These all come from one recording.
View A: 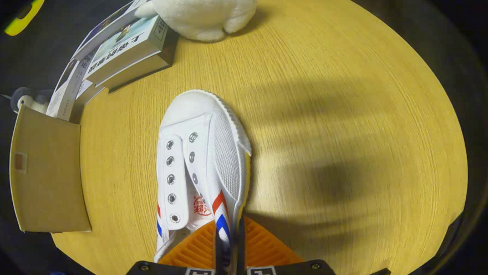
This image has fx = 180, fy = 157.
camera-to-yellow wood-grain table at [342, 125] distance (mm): 169
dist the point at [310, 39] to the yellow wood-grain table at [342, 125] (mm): 144
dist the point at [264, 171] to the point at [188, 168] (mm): 77
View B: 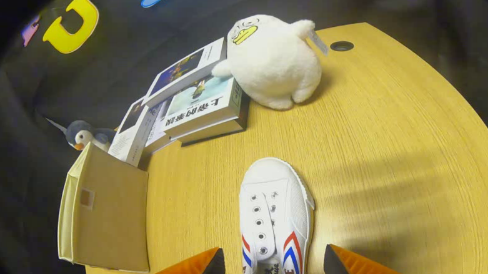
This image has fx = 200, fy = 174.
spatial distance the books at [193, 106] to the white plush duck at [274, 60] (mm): 185
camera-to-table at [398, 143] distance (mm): 224
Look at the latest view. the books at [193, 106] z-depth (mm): 386
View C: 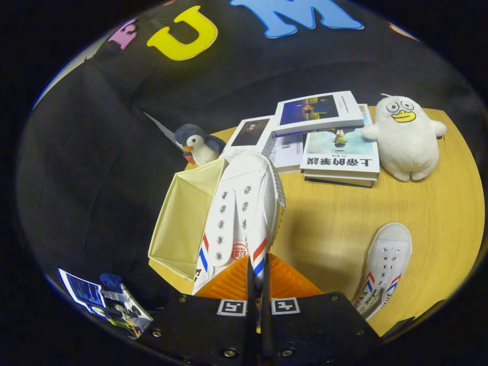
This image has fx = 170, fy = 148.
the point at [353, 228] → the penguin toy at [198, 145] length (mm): 522
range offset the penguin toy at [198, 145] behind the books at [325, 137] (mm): 181
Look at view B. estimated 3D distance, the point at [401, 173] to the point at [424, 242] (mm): 108
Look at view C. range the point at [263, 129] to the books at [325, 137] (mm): 220
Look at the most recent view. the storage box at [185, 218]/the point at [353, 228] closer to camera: point at [353, 228]
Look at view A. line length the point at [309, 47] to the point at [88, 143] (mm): 435
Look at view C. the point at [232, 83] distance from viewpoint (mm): 592
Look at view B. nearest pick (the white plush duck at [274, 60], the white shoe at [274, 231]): white shoe
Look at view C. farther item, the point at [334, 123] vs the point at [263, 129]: point at [263, 129]
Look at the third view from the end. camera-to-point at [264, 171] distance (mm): 177
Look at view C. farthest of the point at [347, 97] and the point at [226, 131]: point at [226, 131]
